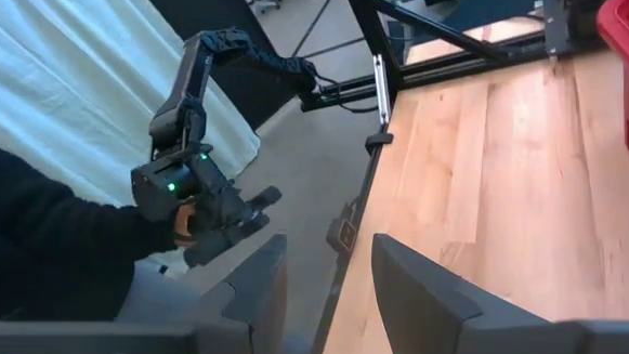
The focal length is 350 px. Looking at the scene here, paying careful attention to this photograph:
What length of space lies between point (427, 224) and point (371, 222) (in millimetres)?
99

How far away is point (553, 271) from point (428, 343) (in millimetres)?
473

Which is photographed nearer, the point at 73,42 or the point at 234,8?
the point at 73,42

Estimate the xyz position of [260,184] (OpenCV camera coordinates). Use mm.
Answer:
(-377, 54, 2415)

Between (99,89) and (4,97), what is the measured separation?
414mm

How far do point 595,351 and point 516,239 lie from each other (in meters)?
0.525

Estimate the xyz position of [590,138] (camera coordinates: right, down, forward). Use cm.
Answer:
(41.4, -5.8, 54.0)

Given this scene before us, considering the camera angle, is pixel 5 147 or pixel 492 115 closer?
pixel 492 115

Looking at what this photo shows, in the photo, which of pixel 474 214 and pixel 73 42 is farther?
pixel 73 42

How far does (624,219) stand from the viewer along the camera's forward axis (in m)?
0.448

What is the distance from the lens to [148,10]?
2.047 m

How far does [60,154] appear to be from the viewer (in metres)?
1.624

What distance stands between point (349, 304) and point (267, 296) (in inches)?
20.41

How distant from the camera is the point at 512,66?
723 mm

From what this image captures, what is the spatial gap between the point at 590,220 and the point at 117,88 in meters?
2.088

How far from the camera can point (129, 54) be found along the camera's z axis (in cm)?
193.5

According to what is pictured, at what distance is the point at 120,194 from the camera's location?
6.111ft

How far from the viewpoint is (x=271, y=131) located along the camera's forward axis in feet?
9.302

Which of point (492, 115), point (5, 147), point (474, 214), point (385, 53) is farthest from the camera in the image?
point (5, 147)

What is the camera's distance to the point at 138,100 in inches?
77.82

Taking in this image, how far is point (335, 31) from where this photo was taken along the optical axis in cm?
355.0

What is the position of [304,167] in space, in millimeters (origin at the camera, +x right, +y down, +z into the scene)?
(-67, -62, 2293)

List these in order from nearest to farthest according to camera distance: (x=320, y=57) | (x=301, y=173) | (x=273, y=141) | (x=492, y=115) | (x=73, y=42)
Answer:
(x=492, y=115) → (x=73, y=42) → (x=301, y=173) → (x=273, y=141) → (x=320, y=57)
